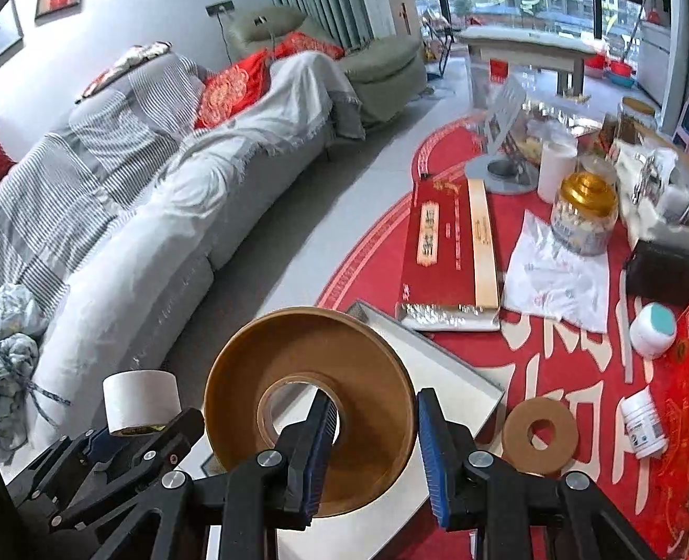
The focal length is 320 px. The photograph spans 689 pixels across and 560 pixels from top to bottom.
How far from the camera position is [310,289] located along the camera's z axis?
1.085 metres

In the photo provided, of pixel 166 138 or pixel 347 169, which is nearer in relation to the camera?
pixel 166 138

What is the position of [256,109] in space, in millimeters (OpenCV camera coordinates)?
(-356, -676, 1121)

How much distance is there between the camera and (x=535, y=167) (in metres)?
0.532

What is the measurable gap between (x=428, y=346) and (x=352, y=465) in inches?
9.31

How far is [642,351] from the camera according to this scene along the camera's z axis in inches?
10.05

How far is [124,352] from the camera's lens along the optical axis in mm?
716

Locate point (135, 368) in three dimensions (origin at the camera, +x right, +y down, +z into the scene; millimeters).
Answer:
(-590, 224, 740)

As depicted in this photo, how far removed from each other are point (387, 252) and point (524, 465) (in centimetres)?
34.7

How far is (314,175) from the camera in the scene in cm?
156.1

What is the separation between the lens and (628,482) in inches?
7.24

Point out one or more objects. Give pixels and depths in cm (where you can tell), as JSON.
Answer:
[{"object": "red flat box", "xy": [449, 250], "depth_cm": 42.4}, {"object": "gold-lidded jar", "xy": [584, 212], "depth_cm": 33.9}, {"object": "black pouch", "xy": [673, 270]}, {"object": "white paper", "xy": [555, 276], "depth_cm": 36.7}, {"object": "smaller brown tape roll", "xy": [542, 436], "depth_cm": 25.8}, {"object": "large brown tape roll", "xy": [309, 407]}]

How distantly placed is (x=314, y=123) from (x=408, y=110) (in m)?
0.998

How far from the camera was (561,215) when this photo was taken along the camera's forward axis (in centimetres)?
37.6

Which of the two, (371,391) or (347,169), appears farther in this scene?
(347,169)

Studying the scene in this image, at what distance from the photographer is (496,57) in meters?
1.290

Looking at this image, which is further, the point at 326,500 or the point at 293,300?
the point at 293,300

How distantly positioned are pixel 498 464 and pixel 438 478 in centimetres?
1.6
